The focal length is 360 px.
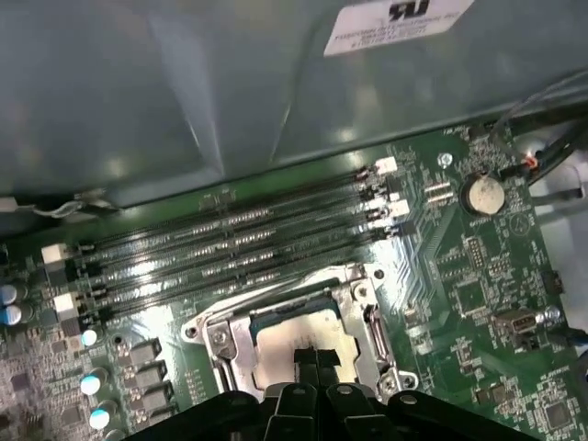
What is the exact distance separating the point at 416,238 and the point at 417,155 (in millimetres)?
44

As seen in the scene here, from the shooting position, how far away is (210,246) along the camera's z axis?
6.77 inches

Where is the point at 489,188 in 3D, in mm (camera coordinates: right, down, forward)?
(102, -19, 189)

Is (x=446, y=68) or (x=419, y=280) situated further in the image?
(x=419, y=280)

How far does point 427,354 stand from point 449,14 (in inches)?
6.28

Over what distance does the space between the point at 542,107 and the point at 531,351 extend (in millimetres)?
142

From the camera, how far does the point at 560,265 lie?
21.4 centimetres

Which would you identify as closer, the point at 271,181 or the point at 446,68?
the point at 446,68

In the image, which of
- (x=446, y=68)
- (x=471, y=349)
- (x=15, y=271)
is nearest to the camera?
(x=446, y=68)

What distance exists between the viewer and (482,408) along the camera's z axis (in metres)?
0.19

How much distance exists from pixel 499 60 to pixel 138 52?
107 millimetres

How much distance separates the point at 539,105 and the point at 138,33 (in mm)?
230

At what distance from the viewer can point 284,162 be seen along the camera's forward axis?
6.86 inches

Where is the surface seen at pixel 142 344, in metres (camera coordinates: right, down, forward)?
(-0.069, 0.054, 0.165)

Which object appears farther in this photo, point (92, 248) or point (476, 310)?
point (476, 310)

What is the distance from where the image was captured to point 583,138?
0.21 meters

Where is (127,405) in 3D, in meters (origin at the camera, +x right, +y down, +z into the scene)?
(-0.076, 0.082, 0.164)

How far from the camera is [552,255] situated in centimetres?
21.4

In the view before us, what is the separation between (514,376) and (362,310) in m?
0.10

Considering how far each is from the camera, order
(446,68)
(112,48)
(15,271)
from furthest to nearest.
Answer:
(15,271), (446,68), (112,48)

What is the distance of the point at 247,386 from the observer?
16.6cm

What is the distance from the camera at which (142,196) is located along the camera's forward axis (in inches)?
6.59

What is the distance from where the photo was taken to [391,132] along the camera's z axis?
18.0cm
